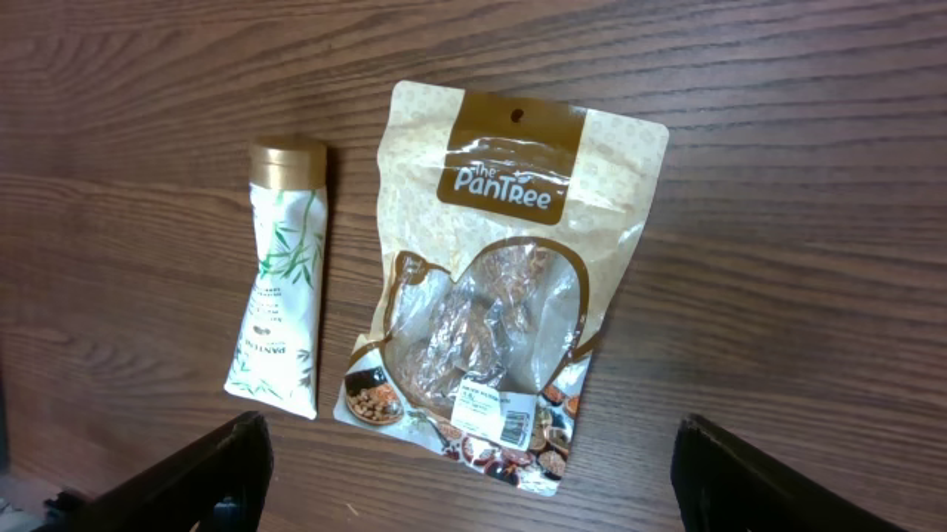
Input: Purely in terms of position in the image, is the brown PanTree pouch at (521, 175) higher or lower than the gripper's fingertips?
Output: Higher.
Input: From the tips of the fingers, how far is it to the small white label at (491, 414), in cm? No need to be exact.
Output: 20 cm.
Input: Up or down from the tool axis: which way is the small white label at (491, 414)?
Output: Down.
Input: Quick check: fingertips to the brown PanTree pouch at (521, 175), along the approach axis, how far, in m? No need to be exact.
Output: 0.19 m.
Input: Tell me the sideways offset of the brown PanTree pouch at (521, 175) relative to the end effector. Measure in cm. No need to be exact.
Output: Right: 3 cm.
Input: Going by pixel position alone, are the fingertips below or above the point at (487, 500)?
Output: Above.
